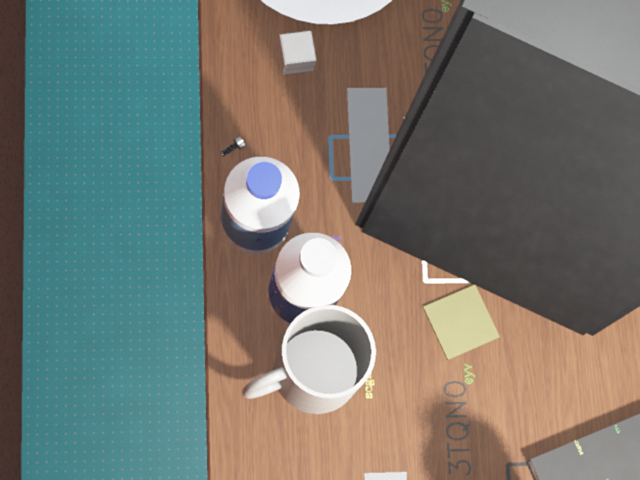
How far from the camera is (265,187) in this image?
122.5 cm

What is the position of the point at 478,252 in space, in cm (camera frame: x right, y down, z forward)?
(13.8, 1.1, 127.2)

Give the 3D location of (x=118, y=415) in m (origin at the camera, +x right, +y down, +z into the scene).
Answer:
(-0.303, 0.264, 2.198)

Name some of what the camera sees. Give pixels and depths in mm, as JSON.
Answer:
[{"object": "bottle", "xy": [258, 205], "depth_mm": 1243}, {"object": "cube", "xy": [296, 52], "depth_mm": 1372}]

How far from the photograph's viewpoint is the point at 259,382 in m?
1.23

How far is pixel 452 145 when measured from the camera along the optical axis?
106.8 cm

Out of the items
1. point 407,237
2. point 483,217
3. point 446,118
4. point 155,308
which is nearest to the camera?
point 446,118

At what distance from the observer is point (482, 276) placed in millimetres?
1331

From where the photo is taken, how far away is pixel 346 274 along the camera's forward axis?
1.24 metres

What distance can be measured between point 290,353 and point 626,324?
318 millimetres

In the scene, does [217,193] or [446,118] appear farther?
[217,193]

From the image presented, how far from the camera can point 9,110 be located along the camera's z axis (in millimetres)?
2064

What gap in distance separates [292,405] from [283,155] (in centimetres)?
23.7

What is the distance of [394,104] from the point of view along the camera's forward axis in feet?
4.60

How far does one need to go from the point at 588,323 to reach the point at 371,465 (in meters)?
0.23

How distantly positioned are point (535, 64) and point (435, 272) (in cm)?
49.7

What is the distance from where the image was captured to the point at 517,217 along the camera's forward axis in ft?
3.77

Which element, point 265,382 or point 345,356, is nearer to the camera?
point 265,382
